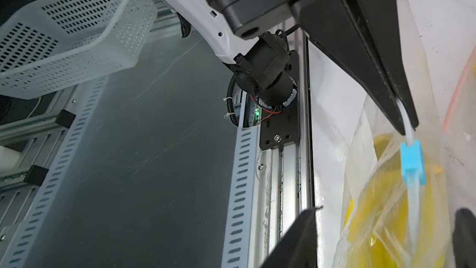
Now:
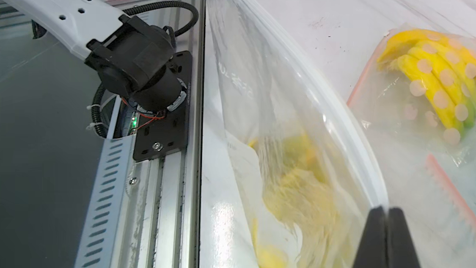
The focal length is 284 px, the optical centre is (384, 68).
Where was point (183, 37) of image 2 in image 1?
[290, 38]
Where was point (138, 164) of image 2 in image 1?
[263, 152]
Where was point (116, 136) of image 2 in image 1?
[245, 125]
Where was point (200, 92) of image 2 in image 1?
[307, 89]
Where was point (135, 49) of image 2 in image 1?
[266, 61]
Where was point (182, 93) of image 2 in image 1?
[293, 90]
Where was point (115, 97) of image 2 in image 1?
[242, 92]
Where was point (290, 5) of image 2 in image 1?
hidden
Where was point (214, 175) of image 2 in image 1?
[323, 169]
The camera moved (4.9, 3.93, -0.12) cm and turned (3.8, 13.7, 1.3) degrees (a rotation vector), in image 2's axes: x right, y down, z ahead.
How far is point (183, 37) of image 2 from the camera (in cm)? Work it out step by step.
Same point in image 1: (290, 38)
Lens distortion: small
Corrected for the turn = (290, 38) rotated by (-3.8, -13.7, -1.3) degrees = (207, 58)
Shift in x = 207 − 183 = 24 px
Pixels from centre = 207 − 384 = -177 px
Depth = (focal length × move right − pixels from centre × move ahead) ÷ shift = (284 × 4.9 − (-177) × (-0.12)) ÷ 24 = (1391.6 − 21.24) ÷ 24 = 1370.36 ÷ 24 = 57.1 cm
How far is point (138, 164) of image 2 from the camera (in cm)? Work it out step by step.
Same point in image 1: (263, 152)
Lens distortion: small, but non-square pixels can throw off triangulation
Estimated depth ≈ 42.3 cm
